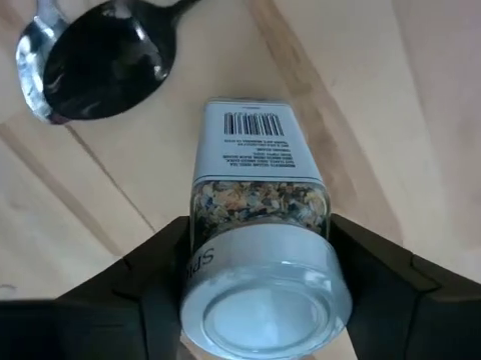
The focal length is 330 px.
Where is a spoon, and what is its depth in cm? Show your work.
Position in the image: (94, 65)
Edge pixels: (48, 60), (173, 60)
Apparent span = 173 - 48 = 125 px
Real span: about 5.7 cm
Depth = focal length * real span / apparent span = 330 * 5.7 / 125 = 15.0 cm
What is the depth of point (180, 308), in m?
0.082
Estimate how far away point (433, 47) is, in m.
0.146
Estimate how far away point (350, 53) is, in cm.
15.1
